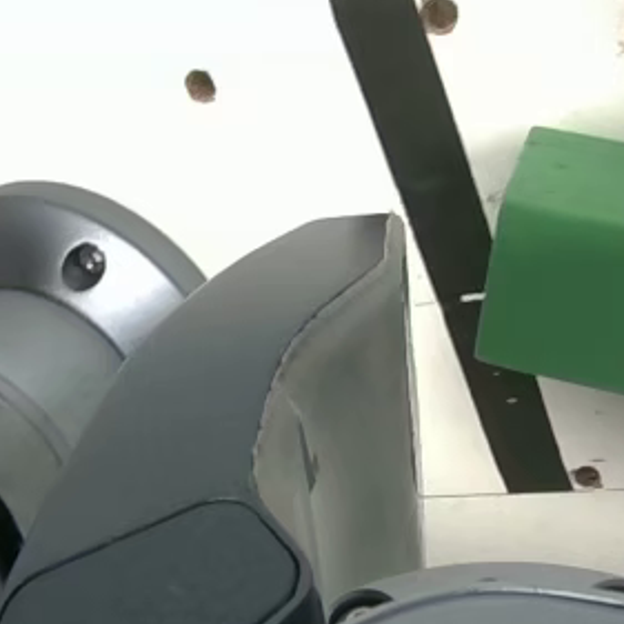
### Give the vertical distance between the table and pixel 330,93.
0 mm.

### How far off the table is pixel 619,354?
41 mm.

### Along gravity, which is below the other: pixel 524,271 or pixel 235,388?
Pixel 524,271.

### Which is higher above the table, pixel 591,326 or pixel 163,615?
Pixel 163,615.

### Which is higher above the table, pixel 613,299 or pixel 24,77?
Pixel 613,299.

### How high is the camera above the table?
188 mm.

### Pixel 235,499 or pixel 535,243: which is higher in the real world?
Pixel 235,499.

